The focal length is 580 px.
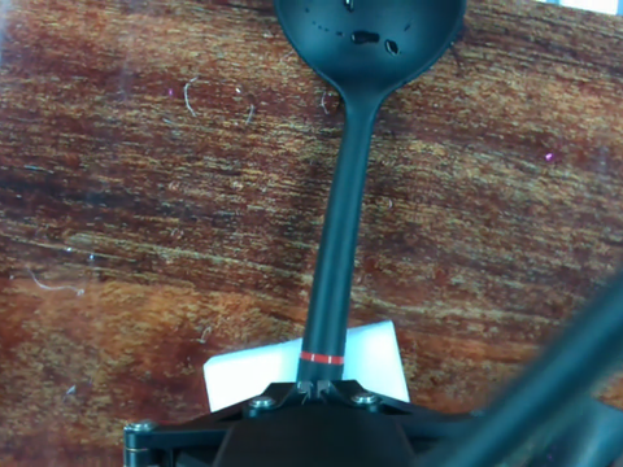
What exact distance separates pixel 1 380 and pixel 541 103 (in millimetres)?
340

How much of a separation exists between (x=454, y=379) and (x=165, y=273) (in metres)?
0.172

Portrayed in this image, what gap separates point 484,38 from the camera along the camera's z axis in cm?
33.1

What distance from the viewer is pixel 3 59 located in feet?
1.122

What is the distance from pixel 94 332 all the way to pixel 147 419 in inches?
2.25

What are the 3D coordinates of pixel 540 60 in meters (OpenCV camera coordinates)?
(0.128, -0.097, 0.329)

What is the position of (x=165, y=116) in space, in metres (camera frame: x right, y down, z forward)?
(-0.083, -0.067, 0.337)

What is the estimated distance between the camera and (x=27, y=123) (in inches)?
13.35

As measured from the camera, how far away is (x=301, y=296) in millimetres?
328

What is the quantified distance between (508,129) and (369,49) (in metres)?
0.109

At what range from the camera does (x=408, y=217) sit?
32.8 centimetres

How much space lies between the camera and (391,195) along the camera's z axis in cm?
32.9

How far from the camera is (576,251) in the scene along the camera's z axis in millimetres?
323

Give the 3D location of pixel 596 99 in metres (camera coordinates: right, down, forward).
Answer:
(0.159, -0.075, 0.327)

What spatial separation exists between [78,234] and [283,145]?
12.7 cm

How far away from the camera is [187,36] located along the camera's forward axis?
0.338 meters

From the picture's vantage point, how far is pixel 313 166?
332 mm

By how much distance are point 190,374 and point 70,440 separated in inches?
3.00
